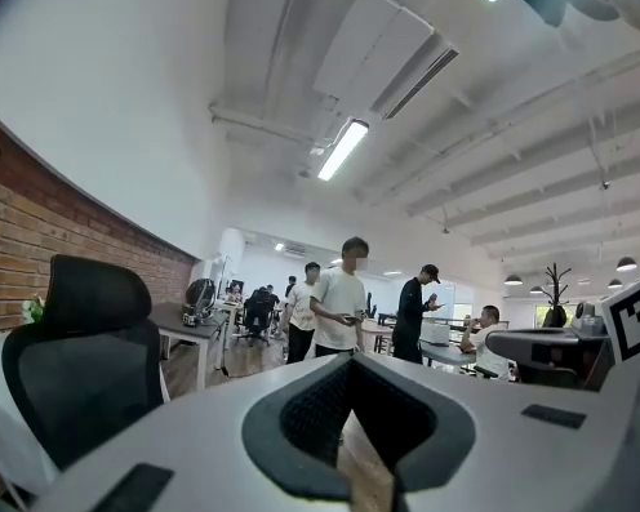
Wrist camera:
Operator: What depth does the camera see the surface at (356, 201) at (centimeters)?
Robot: 391.1
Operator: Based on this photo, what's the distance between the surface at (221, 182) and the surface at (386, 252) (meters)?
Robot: 3.343
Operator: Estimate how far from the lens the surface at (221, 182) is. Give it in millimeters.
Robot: 2764
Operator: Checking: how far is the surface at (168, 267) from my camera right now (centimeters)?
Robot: 196.8
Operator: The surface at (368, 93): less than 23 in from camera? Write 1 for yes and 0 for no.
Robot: 0
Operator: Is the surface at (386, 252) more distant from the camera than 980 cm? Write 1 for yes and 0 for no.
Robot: 0
